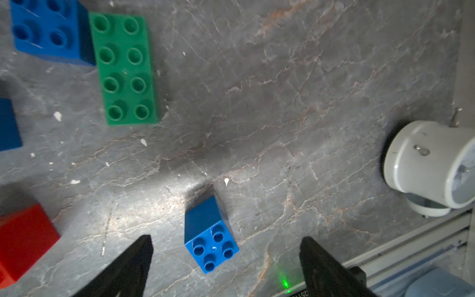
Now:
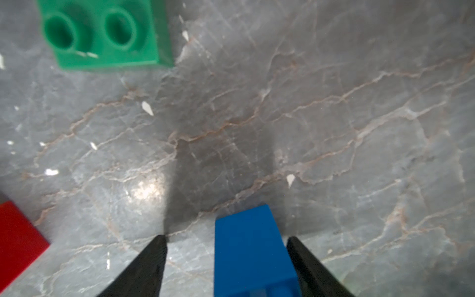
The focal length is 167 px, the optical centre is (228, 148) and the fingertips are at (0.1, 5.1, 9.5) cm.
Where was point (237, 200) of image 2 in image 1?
[196, 195]
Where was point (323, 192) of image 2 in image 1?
[246, 188]
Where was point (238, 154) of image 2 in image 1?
[195, 167]
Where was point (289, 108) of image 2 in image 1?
[221, 142]
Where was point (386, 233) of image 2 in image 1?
[285, 213]
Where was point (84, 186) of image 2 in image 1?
[96, 190]
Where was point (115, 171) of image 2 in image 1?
[119, 180]
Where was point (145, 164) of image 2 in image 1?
[139, 175]
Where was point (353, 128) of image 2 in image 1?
[255, 152]
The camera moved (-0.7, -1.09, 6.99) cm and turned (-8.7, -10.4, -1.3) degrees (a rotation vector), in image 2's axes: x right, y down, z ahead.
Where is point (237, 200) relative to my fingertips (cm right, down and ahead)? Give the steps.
Match in image 1: (196, 195)
Lens distortion: small, but non-square pixels can throw off triangulation
Estimated depth ≈ 9.3 cm
Right of the camera ≈ 0.5 cm
Down from the camera ≈ 2.7 cm
Offset = (right, down, depth) - fingertips = (0.5, 2.7, 9.3) - (0.1, 5.1, 9.5) = (0.4, -2.4, -0.2) cm
If I closed now, would that point be between the fingertips? no
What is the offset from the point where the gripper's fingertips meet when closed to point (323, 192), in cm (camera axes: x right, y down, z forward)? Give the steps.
Match in image 1: (246, 188)
Lens distortion: small
Corrected for the turn = (246, 188) rotated by (8.7, 10.4, 1.3) degrees = (276, 164)
Disparity in x = 276 - 323 = -47 px
Pixels from centre = 276 - 228 = 48 px
Depth = (focal length · move right - pixels from centre · move ahead) / disparity = (167 · (-0.7) - 48 · 6.99) / (-47) = (-116.9 - 335.52) / (-47) = -452.42 / (-47) = 9.6 cm
Right of the camera = (x - centre x) · depth / focal length = (323 - 228) · 9.6 / 167 = 5.5 cm
Down from the camera = (y - centre y) · depth / focal length = (192 - 148) · 9.6 / 167 = 2.5 cm
Offset = (right, down, depth) - fingertips = (5.5, 2.5, 9.6) - (0.1, 5.1, 9.5) = (5.4, -2.6, 0.1) cm
If I closed now, would that point be between the fingertips? no
